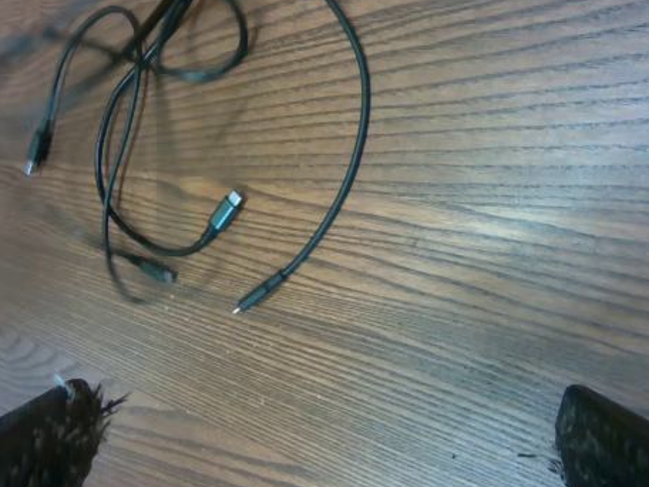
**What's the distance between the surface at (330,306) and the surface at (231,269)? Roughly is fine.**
around 75 millimetres

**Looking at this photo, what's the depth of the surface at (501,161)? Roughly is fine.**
around 207 millimetres

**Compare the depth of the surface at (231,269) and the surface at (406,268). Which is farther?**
the surface at (231,269)

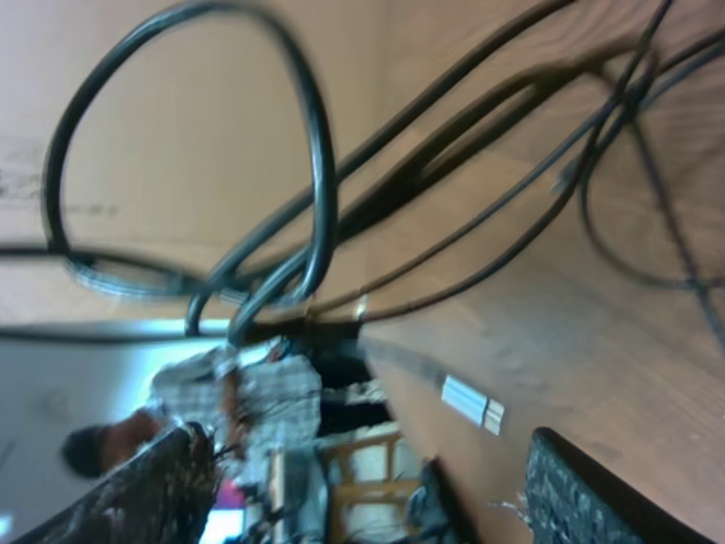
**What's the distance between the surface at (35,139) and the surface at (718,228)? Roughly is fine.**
around 860 millimetres

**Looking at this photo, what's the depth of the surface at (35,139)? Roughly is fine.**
around 746 millimetres

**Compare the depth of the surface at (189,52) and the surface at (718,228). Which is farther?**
the surface at (189,52)

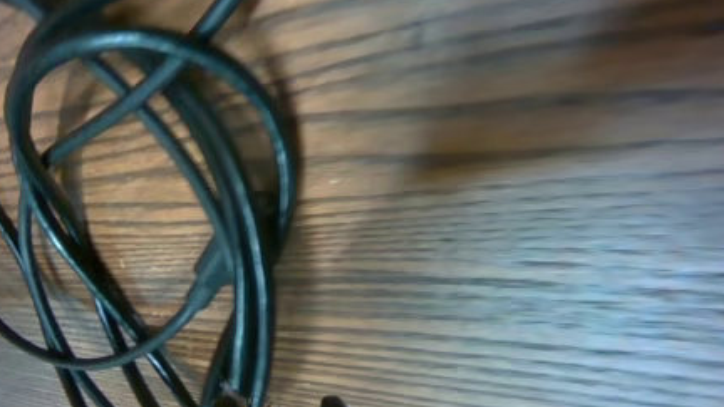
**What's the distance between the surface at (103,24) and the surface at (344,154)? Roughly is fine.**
around 66 millimetres

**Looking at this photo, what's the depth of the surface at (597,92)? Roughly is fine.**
around 96 millimetres

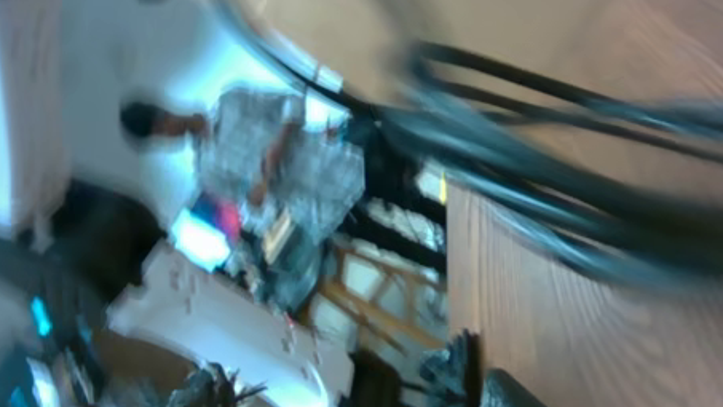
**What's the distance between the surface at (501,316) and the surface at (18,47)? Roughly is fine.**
around 501 millimetres

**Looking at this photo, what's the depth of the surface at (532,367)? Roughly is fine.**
around 493 millimetres

